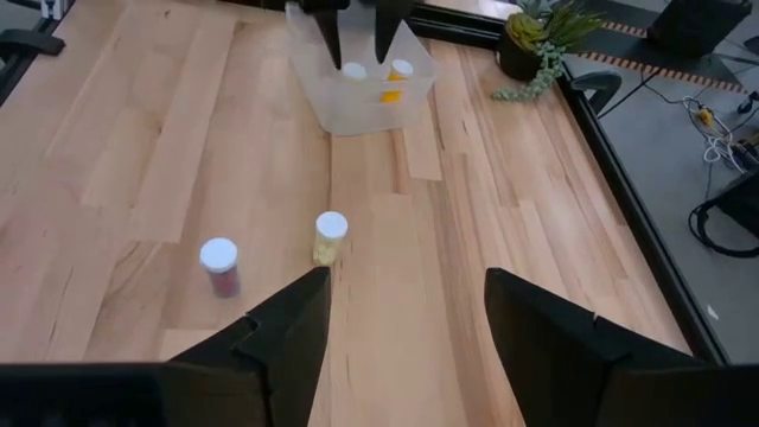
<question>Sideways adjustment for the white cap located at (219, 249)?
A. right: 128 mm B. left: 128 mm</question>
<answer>B. left: 128 mm</answer>
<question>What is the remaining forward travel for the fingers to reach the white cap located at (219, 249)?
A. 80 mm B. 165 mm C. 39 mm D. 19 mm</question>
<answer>B. 165 mm</answer>
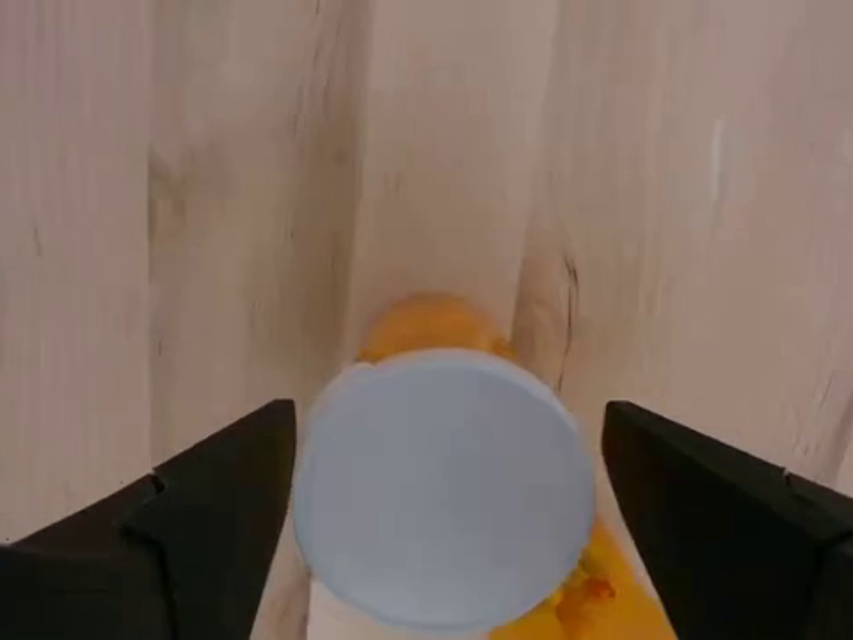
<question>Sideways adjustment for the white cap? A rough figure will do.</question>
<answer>Left: 4 mm.</answer>
